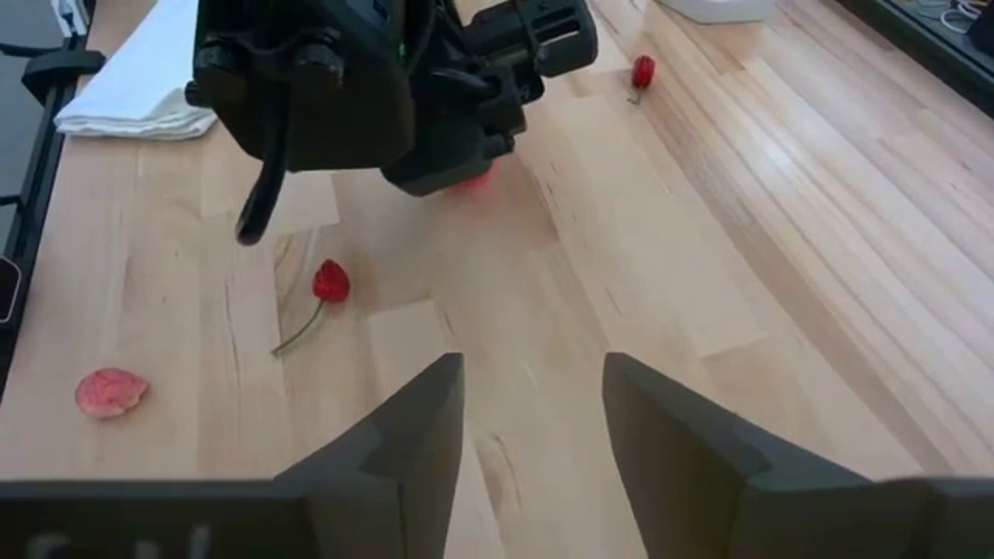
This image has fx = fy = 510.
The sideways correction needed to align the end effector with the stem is 4.6 inches left.
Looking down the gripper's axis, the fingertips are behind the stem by 7.4 inches.
